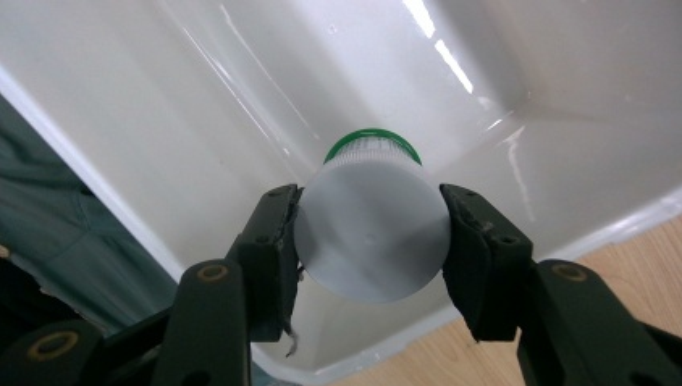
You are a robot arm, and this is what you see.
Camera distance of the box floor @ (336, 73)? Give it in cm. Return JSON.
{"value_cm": 21.5}
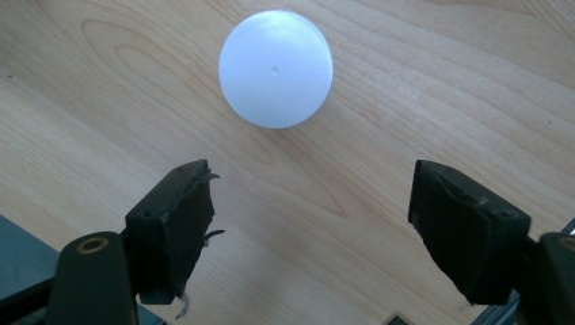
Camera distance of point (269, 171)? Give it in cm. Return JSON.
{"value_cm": 16.3}
